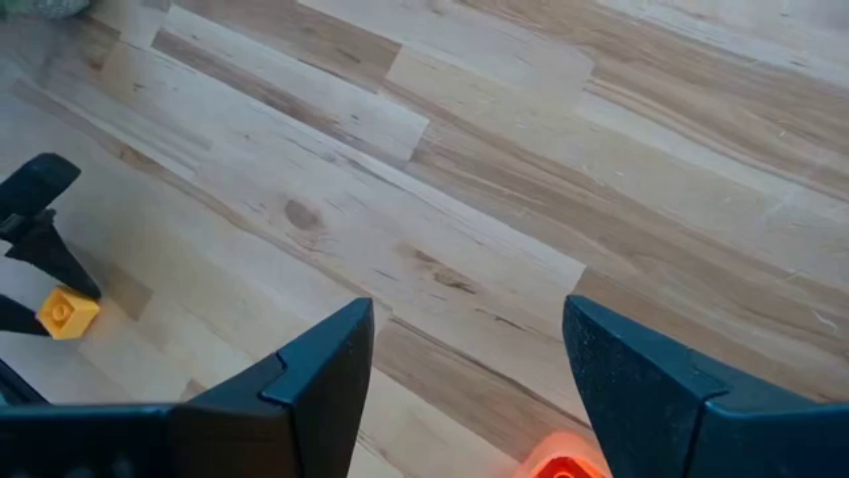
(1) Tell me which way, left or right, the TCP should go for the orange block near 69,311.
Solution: It's left for the orange block near 69,311.
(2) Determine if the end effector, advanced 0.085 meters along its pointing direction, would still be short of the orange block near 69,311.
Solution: yes
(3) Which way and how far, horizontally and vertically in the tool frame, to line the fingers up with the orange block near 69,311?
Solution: It's 0.304 meters to the left and 0.119 meters down.
